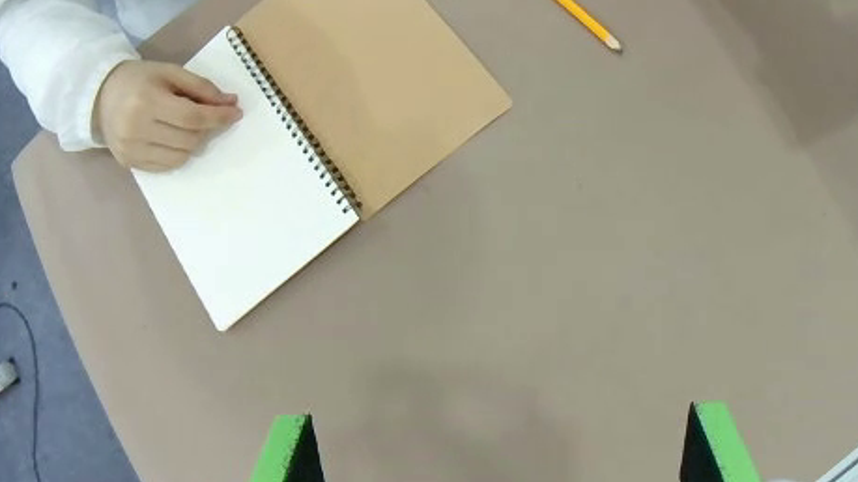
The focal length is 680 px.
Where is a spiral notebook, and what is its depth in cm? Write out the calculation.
Pixel: (357, 88)
Endpoints: (162, 228), (436, 13)
Size in the image = sqrt((436 - 162)^2 + (228 - 13)^2) = 348 px
Actual size ≈ 27.8 cm
Depth = focal length * actual size / size in the image = 680 * 27.8 / 348 = 54.3 cm
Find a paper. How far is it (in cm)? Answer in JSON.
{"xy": [249, 213], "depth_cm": 50.4}
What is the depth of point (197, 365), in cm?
49.8
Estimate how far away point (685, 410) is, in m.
0.438
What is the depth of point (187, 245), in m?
0.509
